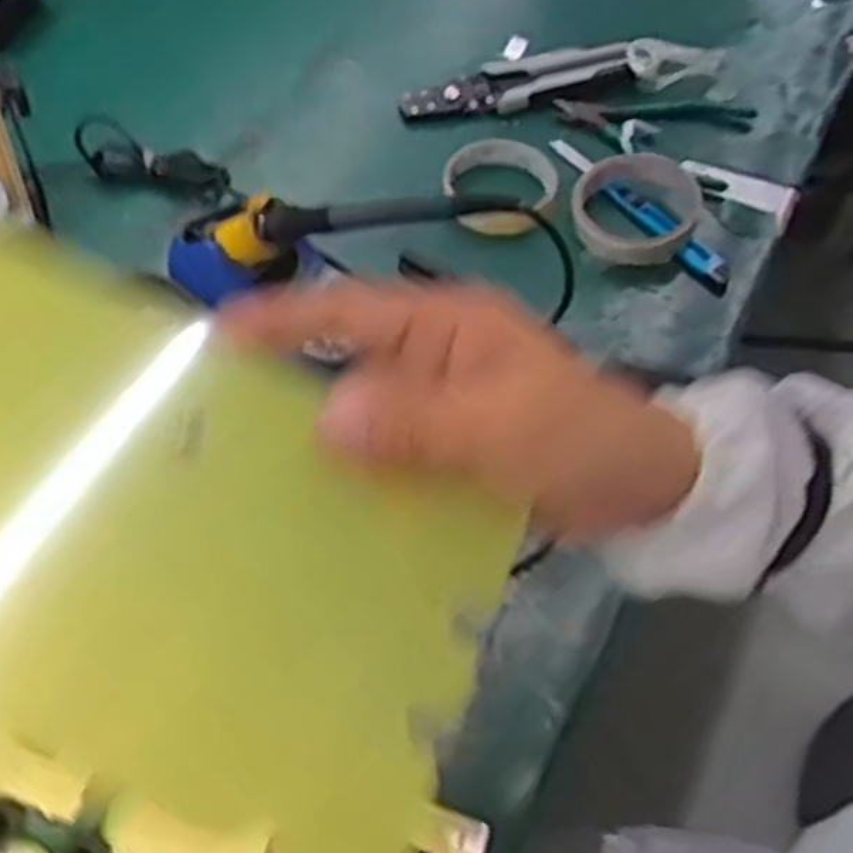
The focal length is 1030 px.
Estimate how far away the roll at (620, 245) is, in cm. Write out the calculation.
Edges: (570, 209), (704, 209)
Actual size parallel to the image plane ~ 9.9 cm
Size in pixels = 704 - 570 = 134 px
Depth = focal length * actual size / size in pixels = 1030 * 9.9 / 134 = 76.1 cm
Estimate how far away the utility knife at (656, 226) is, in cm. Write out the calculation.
Edges: (611, 182), (727, 285)
Actual size parallel to the image plane ~ 11.4 cm
Size in pixels = sqrt((727 - 611)**2 + (285 - 182)**2) = 155 px
Depth = focal length * actual size / size in pixels = 1030 * 11.4 / 155 = 75.8 cm
